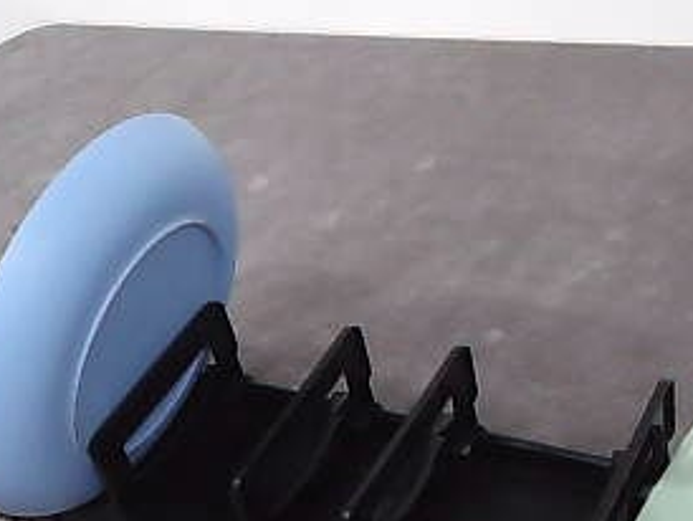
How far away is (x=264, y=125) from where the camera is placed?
0.86 meters

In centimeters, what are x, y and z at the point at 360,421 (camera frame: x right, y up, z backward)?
(0.7, -7.8, -55.5)

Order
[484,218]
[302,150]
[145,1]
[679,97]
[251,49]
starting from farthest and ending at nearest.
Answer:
[145,1] → [251,49] → [302,150] → [679,97] → [484,218]

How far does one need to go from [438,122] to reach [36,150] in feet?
1.10

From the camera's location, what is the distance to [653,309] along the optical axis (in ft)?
1.96

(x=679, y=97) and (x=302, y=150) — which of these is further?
(x=302, y=150)

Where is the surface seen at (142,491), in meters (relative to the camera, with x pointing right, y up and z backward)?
(-0.098, -0.112, -0.541)

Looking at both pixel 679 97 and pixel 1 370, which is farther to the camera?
pixel 679 97

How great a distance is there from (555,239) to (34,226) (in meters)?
0.33

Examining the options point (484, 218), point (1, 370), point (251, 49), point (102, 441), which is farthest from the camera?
point (251, 49)

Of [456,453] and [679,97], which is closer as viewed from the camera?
[456,453]

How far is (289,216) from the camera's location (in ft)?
2.47

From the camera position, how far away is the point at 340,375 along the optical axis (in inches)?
20.56

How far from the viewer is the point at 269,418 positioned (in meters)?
0.58

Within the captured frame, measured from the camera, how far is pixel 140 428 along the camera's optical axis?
21.25 inches

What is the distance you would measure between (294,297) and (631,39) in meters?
0.31

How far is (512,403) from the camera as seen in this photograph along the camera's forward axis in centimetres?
56.6

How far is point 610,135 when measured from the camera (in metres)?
0.73

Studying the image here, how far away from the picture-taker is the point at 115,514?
1.733 ft

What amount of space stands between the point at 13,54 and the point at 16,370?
71.0cm

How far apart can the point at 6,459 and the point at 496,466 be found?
0.22 meters

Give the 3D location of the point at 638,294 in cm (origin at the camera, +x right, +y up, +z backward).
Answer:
(15.2, -1.9, -60.9)

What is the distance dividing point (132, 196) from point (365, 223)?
0.27 meters
